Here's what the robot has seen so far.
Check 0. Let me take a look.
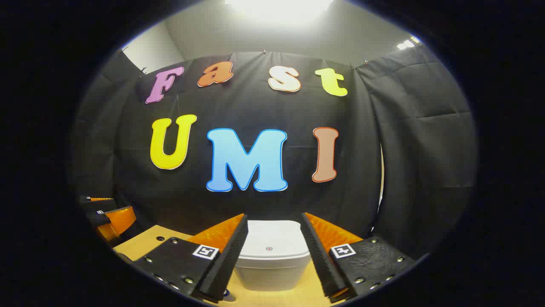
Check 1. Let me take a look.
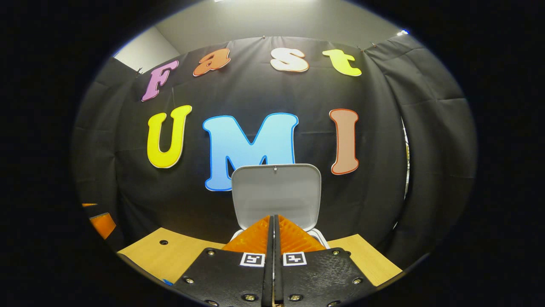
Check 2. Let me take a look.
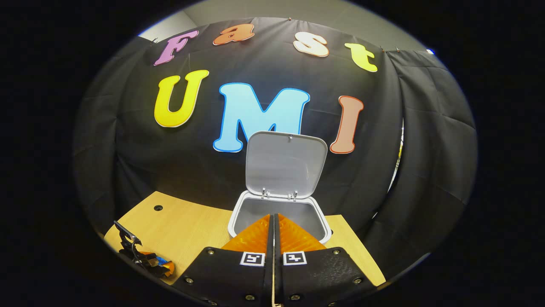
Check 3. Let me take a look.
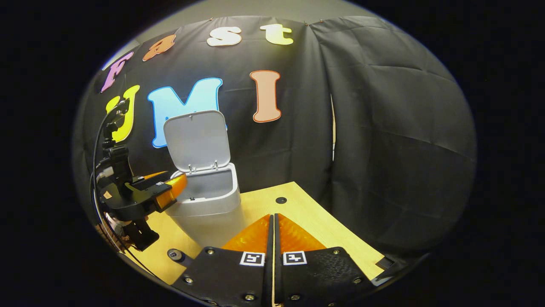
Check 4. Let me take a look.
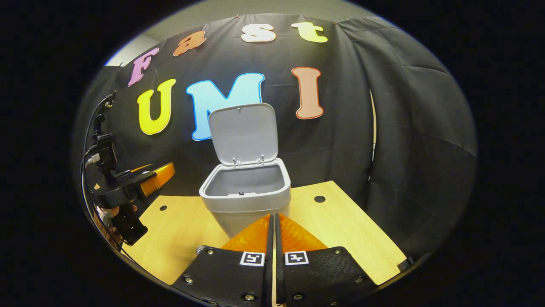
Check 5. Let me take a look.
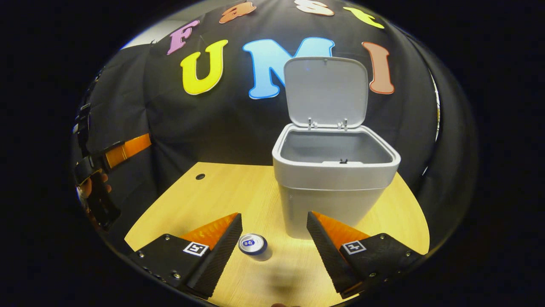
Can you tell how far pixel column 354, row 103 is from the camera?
25.6 cm.
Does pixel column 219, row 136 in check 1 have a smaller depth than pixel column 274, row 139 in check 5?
Yes.
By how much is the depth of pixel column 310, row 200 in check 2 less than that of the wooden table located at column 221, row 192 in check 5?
15.0 cm.
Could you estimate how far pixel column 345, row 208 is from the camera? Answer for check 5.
20.4 cm.
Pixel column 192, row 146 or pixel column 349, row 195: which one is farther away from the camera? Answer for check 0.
Pixel column 349, row 195.
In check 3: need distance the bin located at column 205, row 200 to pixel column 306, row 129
61.4 cm.
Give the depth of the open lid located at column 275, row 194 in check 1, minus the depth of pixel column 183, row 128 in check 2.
-21.0 cm.
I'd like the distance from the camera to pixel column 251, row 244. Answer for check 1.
8.0 cm.
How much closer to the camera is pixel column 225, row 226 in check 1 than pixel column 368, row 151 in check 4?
12.6 cm.
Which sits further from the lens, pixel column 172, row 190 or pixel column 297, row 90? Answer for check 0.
Pixel column 297, row 90.
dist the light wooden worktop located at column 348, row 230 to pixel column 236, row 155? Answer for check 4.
49.4 cm.
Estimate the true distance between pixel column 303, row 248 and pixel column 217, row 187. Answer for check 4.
35.1 cm.
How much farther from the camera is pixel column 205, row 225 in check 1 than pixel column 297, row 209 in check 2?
10.9 cm.
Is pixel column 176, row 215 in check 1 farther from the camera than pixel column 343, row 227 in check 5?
Yes.
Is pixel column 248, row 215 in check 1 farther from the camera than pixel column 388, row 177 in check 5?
Yes.
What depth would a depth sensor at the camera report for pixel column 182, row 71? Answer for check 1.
47.6 cm.
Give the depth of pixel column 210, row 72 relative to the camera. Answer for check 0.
59.5 cm.
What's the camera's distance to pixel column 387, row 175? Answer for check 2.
52.8 cm.
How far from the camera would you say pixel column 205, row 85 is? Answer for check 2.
43.8 cm.
